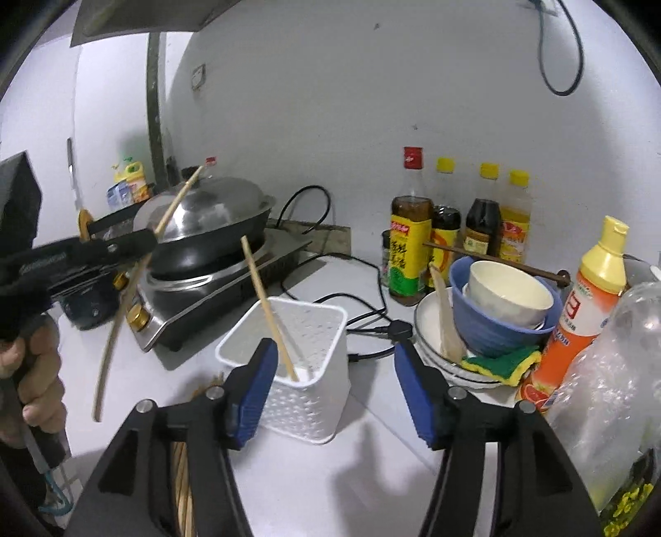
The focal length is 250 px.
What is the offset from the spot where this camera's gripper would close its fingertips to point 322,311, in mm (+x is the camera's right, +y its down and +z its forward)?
(-13, -1, 126)

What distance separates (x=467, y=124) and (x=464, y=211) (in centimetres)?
16.1

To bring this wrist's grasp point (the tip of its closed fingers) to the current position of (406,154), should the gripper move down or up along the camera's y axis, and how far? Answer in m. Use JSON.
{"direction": "up", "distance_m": 0.215}

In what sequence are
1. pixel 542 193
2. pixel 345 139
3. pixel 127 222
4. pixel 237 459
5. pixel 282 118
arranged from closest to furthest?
pixel 237 459, pixel 542 193, pixel 345 139, pixel 282 118, pixel 127 222

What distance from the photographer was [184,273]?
0.375 m

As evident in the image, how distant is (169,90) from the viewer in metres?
0.739

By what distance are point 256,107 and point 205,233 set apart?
0.458m

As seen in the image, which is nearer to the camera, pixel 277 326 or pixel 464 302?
pixel 464 302

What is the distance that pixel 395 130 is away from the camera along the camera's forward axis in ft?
1.379

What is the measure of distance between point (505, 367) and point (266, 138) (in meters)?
0.701

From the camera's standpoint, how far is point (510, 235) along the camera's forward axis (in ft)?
1.110

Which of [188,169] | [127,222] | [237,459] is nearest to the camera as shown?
[237,459]

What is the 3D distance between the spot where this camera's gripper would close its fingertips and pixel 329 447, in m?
0.172

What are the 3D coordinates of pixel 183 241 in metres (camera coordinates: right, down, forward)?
(-0.224, -0.052, 0.328)

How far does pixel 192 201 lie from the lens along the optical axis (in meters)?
0.361

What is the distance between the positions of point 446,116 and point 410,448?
500 mm

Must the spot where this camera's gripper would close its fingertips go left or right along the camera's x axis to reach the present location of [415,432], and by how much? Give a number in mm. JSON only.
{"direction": "right", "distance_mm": 88}

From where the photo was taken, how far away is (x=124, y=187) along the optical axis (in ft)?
2.390

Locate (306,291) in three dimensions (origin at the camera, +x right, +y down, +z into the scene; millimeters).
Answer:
(-54, 29, 498)

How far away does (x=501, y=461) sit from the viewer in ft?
0.173

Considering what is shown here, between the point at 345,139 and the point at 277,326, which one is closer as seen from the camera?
the point at 277,326

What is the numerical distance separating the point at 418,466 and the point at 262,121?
0.770 m

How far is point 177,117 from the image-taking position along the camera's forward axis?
30.69 inches

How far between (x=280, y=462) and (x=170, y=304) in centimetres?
28.3

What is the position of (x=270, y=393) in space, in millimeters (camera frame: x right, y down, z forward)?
(-54, 99, 194)

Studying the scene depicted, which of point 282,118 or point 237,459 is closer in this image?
point 237,459

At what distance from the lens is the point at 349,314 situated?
0.423 meters
